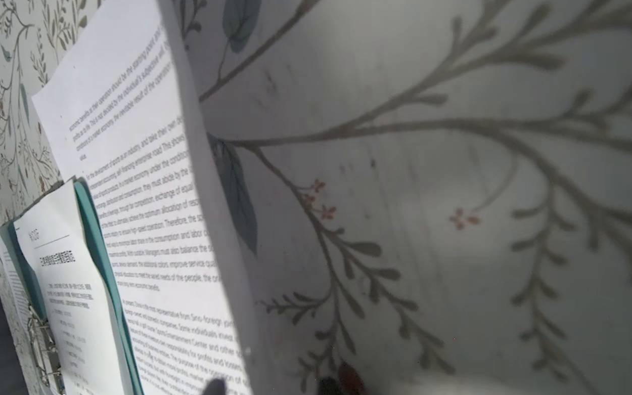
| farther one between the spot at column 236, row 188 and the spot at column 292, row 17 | The spot at column 236, row 188 |
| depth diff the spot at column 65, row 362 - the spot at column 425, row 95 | 25.0 cm |
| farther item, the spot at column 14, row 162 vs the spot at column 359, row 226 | The spot at column 14, row 162 |
